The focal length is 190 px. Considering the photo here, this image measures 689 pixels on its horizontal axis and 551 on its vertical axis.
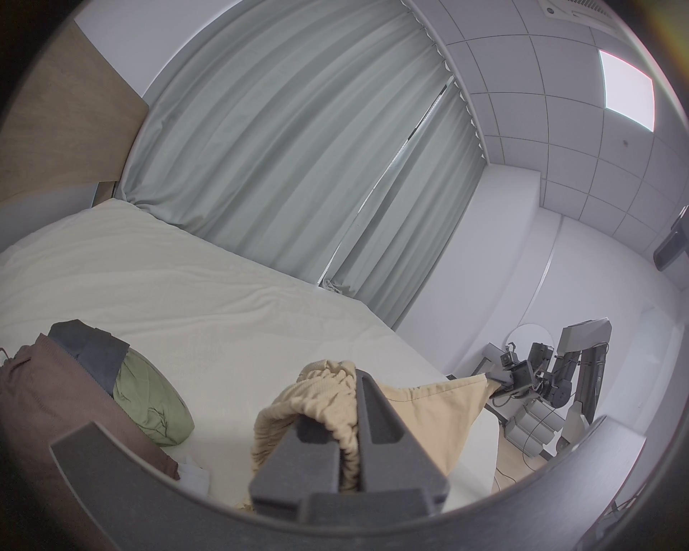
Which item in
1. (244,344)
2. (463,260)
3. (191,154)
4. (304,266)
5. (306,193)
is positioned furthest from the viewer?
(463,260)

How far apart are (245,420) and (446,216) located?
233.7 cm

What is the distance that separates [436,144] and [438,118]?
27.2 cm

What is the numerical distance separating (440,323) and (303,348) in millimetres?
1972

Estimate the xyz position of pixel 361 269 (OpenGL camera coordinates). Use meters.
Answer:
(0.145, 0.054, -1.579)

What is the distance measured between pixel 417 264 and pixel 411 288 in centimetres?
31.8

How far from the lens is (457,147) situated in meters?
1.56

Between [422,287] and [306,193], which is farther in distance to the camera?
[422,287]

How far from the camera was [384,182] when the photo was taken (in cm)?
134.0

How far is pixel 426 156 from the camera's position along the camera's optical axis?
4.564ft

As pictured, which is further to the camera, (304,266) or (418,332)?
(418,332)

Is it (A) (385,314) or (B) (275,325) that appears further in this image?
(A) (385,314)

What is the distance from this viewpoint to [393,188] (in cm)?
140.0

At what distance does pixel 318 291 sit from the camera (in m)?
1.30

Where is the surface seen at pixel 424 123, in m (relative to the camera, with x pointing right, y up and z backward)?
(0.704, 1.338, -1.268)

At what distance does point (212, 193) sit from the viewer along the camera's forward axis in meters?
0.79

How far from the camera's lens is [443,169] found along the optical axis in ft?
5.17

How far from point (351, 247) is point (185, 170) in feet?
3.92

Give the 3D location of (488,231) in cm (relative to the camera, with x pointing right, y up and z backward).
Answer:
(177.0, 54.7, -188.6)

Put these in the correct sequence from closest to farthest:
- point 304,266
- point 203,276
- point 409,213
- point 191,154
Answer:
1. point 203,276
2. point 191,154
3. point 304,266
4. point 409,213

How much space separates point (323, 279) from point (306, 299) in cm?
48.7

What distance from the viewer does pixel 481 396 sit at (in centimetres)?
22.8

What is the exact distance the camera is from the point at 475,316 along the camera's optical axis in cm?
185.5
